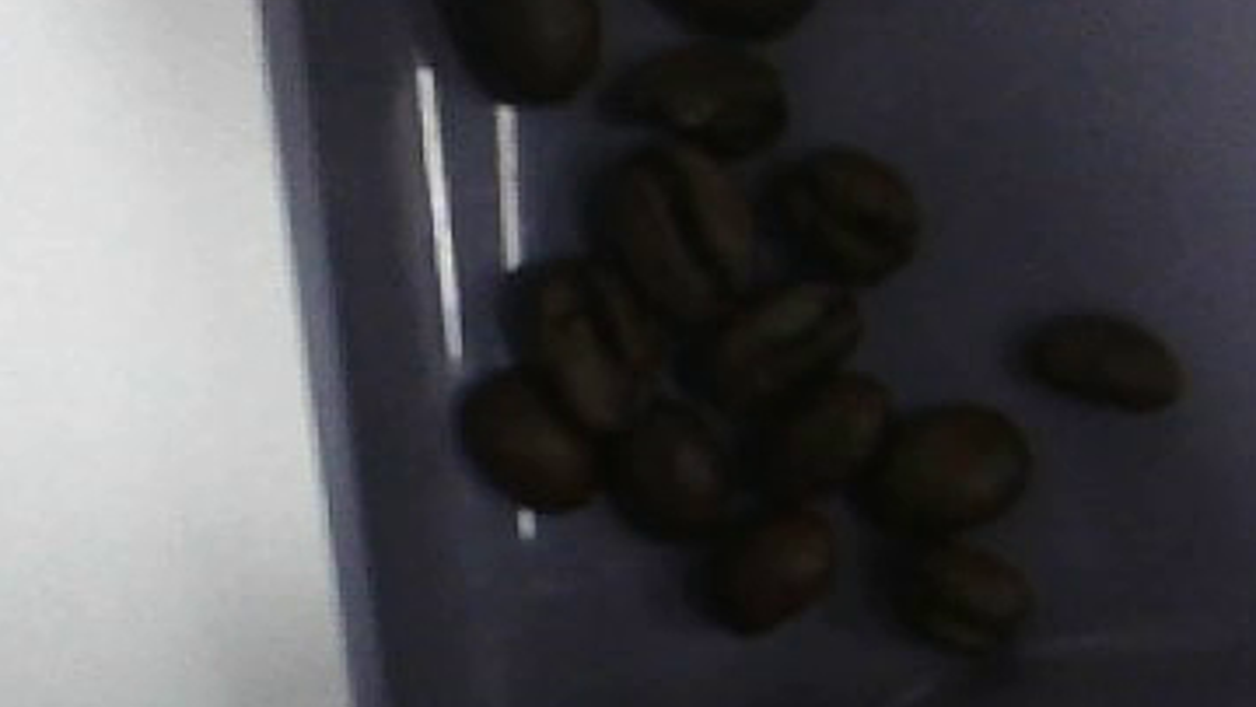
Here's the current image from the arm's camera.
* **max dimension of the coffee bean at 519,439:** 11 millimeters
